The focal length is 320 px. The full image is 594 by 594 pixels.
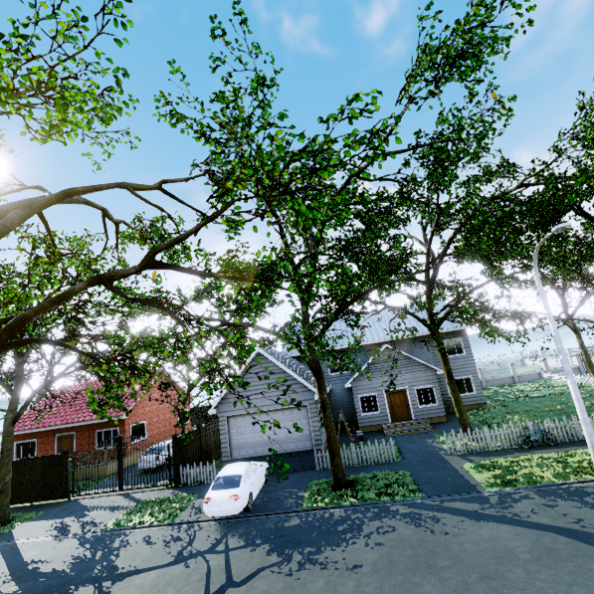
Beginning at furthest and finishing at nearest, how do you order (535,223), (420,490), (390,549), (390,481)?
(535,223) → (390,481) → (420,490) → (390,549)

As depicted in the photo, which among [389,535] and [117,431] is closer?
[389,535]

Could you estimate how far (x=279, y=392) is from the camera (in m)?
19.2

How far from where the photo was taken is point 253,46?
8.08 metres

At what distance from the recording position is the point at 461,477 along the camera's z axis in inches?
503

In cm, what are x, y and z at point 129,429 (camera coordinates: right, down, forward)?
(-1275, 1011, 2453)

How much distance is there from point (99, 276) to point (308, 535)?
1003 centimetres

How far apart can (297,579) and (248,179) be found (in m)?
9.70

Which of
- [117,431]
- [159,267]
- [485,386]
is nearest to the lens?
[159,267]

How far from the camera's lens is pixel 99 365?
795 cm

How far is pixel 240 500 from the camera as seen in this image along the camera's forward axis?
1227 centimetres

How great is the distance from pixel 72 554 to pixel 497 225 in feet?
69.3

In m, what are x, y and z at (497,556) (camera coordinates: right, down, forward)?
(4.98, 6.42, 7.84)

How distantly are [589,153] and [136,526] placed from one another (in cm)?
2732

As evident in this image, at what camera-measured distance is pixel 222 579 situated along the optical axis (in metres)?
8.73

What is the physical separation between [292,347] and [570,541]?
29.1 ft

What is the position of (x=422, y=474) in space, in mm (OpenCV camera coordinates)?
(5403, 7613, 13660)

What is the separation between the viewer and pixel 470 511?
10163 mm

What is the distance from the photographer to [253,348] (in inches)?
299

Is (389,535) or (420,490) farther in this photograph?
(420,490)

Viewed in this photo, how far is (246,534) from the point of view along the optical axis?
11029 mm

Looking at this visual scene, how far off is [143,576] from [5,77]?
12.6 meters

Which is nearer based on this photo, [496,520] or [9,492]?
[496,520]
